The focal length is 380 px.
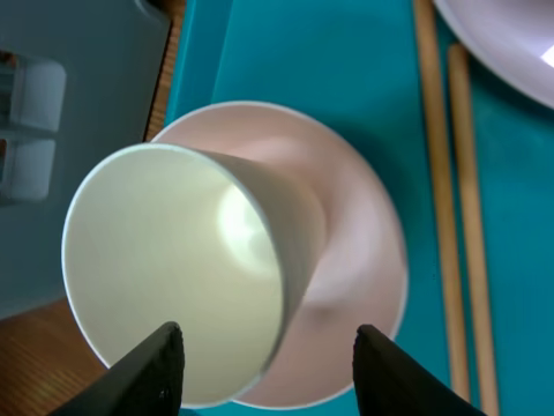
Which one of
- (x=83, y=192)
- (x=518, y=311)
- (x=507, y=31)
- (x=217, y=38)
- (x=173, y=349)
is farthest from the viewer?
(x=217, y=38)

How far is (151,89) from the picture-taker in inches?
7.68

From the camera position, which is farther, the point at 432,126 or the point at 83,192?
the point at 432,126

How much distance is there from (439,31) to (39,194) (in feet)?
0.596

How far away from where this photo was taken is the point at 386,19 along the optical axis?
0.511 feet

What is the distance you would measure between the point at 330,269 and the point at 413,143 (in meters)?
0.066

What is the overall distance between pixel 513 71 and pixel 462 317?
9.8cm

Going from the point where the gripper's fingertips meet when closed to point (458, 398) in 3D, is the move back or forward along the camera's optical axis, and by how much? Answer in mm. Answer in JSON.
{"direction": "back", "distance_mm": 34}

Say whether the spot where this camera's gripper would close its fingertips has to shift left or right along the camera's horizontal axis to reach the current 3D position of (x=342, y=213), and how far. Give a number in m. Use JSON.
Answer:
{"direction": "right", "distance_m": 0.031}

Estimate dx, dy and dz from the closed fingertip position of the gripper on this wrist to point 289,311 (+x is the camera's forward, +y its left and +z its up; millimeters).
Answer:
(4, -6, 7)

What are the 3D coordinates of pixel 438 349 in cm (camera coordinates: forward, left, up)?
(17.1, -7.3, -6.4)

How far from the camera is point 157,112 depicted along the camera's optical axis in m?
0.202

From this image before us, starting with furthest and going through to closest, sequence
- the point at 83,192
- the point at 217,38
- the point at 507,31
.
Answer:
the point at 217,38 → the point at 507,31 → the point at 83,192

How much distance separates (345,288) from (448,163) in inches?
2.64

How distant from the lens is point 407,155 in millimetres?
162

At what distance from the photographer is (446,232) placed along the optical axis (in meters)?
0.156

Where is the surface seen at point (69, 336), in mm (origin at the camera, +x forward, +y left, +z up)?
(255, 144, -89)

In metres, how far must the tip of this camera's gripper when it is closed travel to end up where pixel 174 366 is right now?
0.023

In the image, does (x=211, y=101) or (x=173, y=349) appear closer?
(x=173, y=349)

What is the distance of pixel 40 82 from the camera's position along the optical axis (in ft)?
0.481

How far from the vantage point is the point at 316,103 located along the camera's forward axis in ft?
0.561

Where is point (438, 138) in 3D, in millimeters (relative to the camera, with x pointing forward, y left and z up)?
(151, -64, 28)

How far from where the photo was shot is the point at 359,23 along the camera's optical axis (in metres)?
0.159

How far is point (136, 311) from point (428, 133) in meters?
0.131

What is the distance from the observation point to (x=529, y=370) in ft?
0.524

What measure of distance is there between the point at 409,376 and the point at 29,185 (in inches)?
6.50

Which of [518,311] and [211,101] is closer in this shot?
[518,311]
